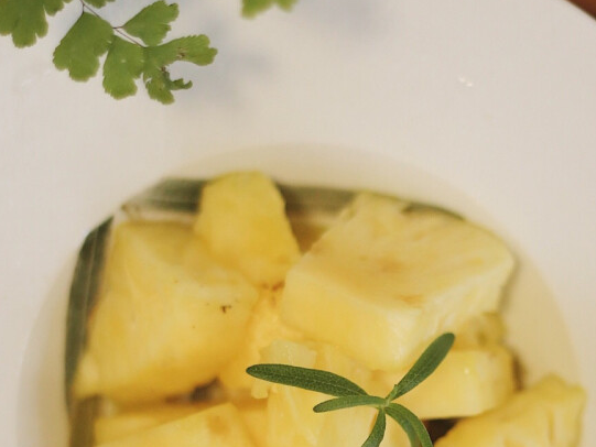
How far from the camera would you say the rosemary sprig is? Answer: 31.7 cm
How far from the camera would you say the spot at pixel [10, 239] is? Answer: 34.1 cm
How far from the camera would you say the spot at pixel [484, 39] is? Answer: 33.5 cm
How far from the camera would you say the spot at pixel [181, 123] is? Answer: 34.2 cm
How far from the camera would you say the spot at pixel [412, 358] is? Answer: 33.2 cm
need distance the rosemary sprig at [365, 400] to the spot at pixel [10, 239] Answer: 9.4 cm
